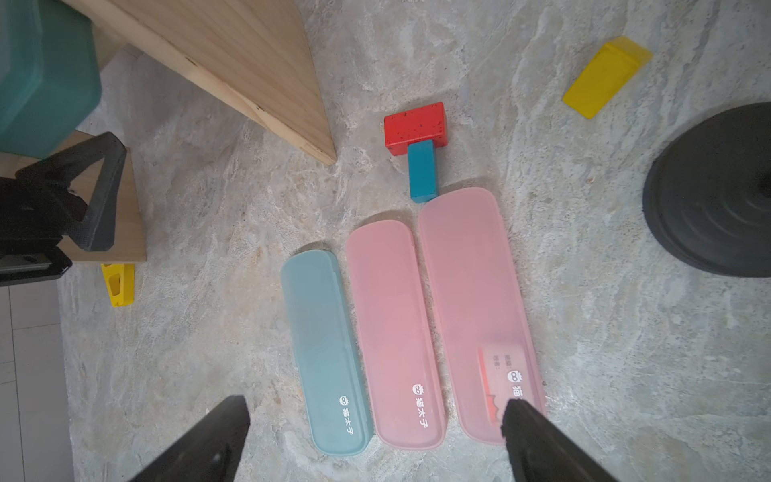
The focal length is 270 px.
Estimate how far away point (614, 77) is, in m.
0.208
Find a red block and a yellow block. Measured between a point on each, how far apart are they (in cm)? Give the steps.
Red block: pixel (413, 126), depth ≈ 26.1 cm
Yellow block: pixel (622, 57), depth ≈ 20.1 cm
Difference across the image ≈ 14.8 cm
Depth difference = 26.1 − 20.1 = 6.0 cm
Total distance = √(difference across the image² + depth difference²) = √(14.8² + 6.0²) = 16.0 cm
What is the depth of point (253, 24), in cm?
23.6
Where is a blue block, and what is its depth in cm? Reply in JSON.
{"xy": [424, 191], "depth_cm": 26.3}
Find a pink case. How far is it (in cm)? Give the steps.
Position in the image: (392, 320)
Edge pixels: (359, 343), (429, 330)
Apparent span = √((429 − 359)² + (343 − 330)²) = 71 px
True span ≈ 8.1 cm
Distance from the camera = focal length × true span / apparent span = 270 × 8.1 / 71 = 30.8 cm
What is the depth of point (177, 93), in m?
0.436
